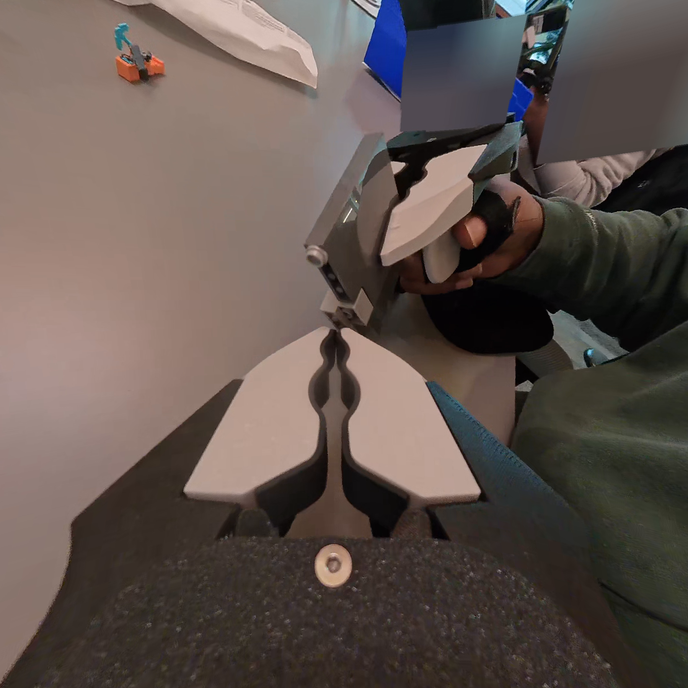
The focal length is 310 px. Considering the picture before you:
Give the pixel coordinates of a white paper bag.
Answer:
(229,17)

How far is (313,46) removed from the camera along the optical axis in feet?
1.723

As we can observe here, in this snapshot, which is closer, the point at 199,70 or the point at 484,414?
the point at 484,414

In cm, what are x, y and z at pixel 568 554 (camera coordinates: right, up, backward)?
(4.0, -3.8, -5.4)

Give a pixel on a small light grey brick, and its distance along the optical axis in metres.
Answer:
(349, 309), 0.131 metres

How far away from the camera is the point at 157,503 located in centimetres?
5.9

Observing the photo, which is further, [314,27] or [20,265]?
[314,27]

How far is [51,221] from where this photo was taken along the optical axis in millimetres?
190

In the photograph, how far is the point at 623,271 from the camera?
289 mm

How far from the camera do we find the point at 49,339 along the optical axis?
0.159 meters

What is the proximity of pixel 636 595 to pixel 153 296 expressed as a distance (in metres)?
0.302

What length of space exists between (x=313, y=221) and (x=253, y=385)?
0.243m

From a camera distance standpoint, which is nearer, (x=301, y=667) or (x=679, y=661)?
(x=301, y=667)

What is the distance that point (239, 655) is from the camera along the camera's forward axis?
0.039 meters

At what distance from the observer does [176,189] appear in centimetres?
24.4

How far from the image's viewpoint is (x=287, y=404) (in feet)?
0.277

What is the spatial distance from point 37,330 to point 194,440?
0.154m

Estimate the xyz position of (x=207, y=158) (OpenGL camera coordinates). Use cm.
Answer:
(-12.1, 16.4, -27.7)

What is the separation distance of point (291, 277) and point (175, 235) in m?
0.088
